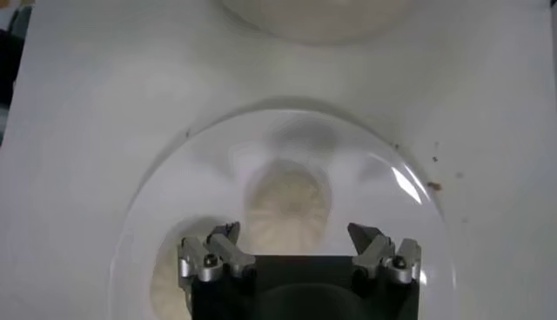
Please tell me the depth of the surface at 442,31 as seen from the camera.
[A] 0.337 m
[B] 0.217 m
[A] 0.337 m
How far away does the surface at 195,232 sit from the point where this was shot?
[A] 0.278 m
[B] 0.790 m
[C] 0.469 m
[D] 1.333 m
[A] 0.278 m
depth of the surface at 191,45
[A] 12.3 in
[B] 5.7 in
[A] 12.3 in
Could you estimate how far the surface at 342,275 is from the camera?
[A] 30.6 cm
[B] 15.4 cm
[B] 15.4 cm
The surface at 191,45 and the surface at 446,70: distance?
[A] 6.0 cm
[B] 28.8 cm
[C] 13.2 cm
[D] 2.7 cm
[B] 28.8 cm
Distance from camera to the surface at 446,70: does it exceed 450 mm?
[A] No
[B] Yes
[A] No
